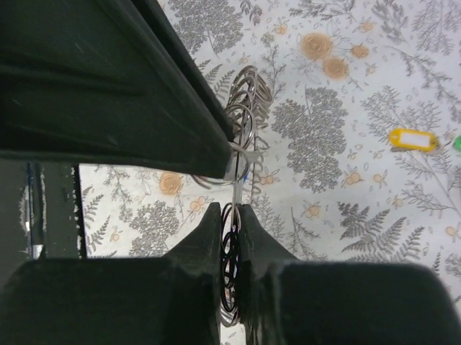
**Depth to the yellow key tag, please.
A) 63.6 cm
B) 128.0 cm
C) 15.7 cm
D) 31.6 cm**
D

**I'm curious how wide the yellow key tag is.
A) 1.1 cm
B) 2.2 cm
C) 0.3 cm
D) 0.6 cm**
B

